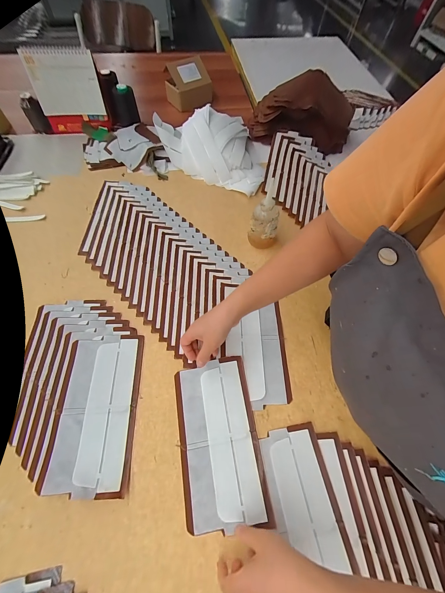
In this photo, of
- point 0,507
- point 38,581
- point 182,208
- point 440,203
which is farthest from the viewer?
point 182,208

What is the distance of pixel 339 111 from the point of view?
25.82 inches

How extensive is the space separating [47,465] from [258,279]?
419mm

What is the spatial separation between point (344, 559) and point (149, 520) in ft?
0.888

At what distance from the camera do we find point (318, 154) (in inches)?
27.93

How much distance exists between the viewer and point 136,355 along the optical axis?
448 millimetres

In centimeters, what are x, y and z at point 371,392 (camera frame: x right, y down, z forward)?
(13.3, 8.6, 21.4)

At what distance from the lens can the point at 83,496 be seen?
0.341m

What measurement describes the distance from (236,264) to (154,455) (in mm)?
396

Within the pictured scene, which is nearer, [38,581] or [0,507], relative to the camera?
[38,581]

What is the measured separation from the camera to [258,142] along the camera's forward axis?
0.748m

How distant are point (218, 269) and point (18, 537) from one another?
0.521 meters

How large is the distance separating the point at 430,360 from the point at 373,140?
0.197 meters

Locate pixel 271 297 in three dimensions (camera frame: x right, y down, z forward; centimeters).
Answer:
(7.6, 0.2, 37.5)

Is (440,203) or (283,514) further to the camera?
(283,514)

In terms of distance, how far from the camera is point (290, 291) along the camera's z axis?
0.375m

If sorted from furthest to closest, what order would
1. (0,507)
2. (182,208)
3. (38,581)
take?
(182,208) → (0,507) → (38,581)

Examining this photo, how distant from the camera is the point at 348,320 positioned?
0.772 ft

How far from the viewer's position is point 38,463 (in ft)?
1.173

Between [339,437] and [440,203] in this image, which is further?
[339,437]

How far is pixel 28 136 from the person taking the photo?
69.9 cm

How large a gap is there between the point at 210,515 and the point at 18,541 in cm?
26.3

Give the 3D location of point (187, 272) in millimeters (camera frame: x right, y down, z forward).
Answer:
(-77, -52, 528)
